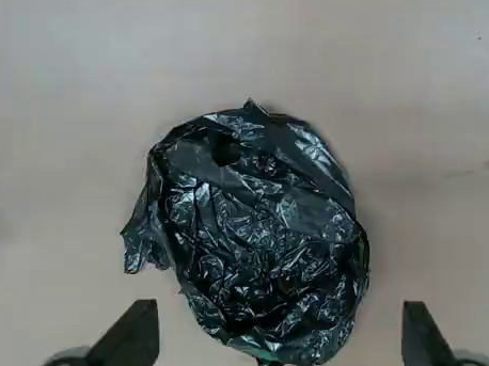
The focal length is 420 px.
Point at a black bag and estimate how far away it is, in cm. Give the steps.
Pixel: (256, 274)
Edge pixels: (152, 148), (357, 304)
Apparent span = √((357 − 152)² + (304 − 148)²) = 258 px
Actual span ≈ 37.1 cm
Depth = focal length × actual span ÷ apparent span = 420 × 37.1 ÷ 258 = 60.4 cm
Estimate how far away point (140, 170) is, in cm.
60.3
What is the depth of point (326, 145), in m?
0.60
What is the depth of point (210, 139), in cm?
53.5
